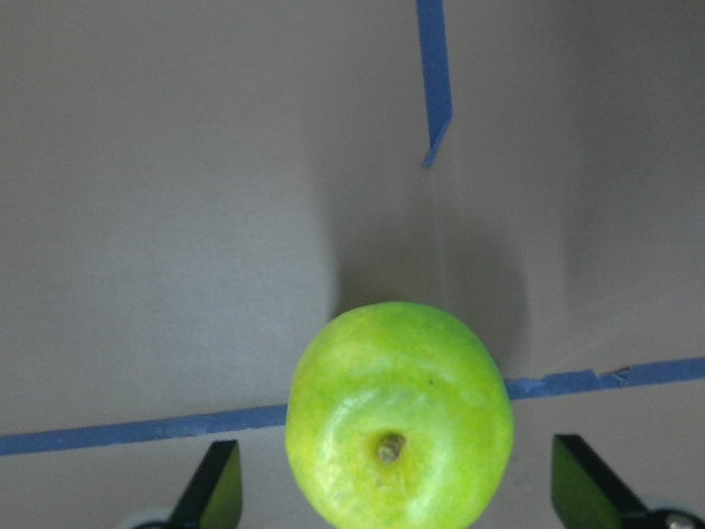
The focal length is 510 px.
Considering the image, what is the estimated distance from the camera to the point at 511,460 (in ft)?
0.749

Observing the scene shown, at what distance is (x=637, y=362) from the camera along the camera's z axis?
0.217 meters

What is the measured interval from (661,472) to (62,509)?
27.7cm

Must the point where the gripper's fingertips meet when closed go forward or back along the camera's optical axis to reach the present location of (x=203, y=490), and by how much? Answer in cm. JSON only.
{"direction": "back", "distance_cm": 4.3}

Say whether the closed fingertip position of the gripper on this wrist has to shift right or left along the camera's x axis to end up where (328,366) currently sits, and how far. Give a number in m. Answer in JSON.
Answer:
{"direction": "left", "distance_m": 0.020}

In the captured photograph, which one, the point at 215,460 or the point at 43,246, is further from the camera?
the point at 43,246

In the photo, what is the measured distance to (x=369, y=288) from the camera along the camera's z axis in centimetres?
21.6

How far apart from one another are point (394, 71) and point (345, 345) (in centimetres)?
10.9

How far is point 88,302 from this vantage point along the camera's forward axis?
0.223m

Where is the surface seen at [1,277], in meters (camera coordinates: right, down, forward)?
(-0.154, 0.006, 0.223)

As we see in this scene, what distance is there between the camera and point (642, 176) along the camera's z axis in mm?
204

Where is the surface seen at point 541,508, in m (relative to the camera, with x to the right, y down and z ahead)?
(0.085, 0.111, 0.232)

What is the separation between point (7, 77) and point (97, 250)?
7.8cm

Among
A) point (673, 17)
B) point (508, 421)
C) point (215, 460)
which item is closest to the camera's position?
point (215, 460)

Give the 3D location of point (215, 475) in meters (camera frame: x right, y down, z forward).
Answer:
(-0.034, 0.051, 0.124)

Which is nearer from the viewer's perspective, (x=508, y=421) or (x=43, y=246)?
(x=508, y=421)

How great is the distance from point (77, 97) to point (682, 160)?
0.244 meters

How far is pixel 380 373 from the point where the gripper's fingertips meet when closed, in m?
0.024

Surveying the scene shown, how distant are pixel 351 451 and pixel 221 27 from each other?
165mm

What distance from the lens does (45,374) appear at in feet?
0.755

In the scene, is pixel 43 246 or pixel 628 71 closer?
pixel 628 71

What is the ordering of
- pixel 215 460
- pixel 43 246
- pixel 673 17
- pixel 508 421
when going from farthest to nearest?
pixel 43 246
pixel 673 17
pixel 508 421
pixel 215 460

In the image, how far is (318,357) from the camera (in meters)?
0.174

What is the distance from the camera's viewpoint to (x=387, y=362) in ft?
0.530

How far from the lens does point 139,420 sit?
23.2 centimetres

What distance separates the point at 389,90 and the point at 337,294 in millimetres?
85

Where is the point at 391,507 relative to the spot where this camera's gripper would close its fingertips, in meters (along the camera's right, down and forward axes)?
(0.000, 0.019, 0.001)
